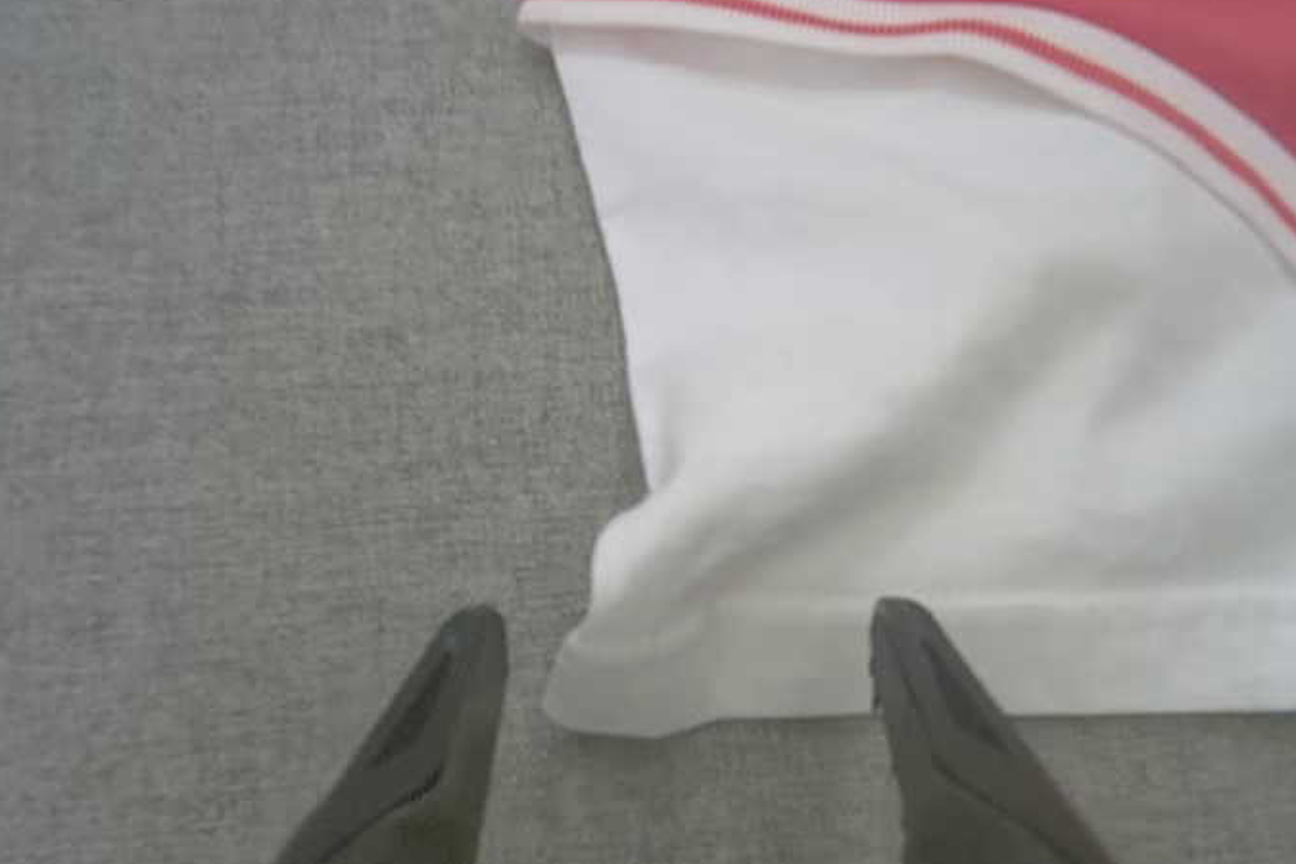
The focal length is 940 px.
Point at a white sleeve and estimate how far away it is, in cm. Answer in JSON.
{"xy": [1033, 392], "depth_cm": 12.3}
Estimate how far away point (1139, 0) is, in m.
0.139
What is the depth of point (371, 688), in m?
0.115
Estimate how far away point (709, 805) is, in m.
0.117
